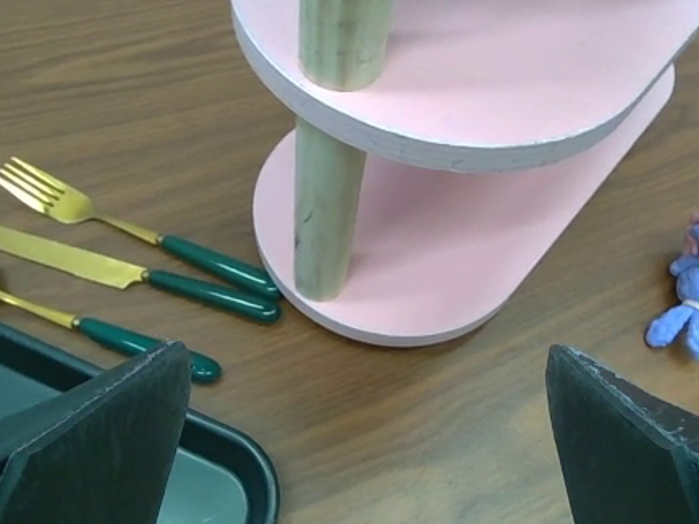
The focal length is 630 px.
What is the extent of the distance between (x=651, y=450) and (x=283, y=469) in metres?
0.277

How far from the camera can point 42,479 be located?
8.8 centimetres

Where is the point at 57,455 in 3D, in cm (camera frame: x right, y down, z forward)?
(-4.1, 2.7, 9.2)

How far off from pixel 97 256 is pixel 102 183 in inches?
2.31

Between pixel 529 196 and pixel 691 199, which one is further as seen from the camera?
pixel 691 199

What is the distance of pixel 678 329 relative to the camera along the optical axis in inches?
14.96

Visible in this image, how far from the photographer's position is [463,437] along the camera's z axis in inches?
13.91

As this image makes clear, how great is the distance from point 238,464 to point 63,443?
0.248m

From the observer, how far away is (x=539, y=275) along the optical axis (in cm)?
41.0

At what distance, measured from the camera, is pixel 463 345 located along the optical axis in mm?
382

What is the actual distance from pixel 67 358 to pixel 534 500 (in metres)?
0.260

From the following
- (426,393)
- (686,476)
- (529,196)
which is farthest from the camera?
(529,196)

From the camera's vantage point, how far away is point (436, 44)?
233mm

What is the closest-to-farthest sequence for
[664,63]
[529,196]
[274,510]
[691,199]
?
[664,63] < [274,510] < [529,196] < [691,199]

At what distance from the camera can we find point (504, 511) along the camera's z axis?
13.16 inches

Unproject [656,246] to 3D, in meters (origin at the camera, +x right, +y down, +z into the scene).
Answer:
(0.217, -0.011, 0.429)

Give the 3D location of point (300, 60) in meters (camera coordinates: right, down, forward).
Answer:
(-0.017, -0.070, 0.219)

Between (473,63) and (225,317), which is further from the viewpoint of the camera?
(225,317)

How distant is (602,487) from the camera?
107 millimetres

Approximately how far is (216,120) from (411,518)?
29.8 cm

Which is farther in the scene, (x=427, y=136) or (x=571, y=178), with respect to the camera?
(x=571, y=178)

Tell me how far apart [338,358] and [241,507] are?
9.6 centimetres

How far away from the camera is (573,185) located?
16.37 inches
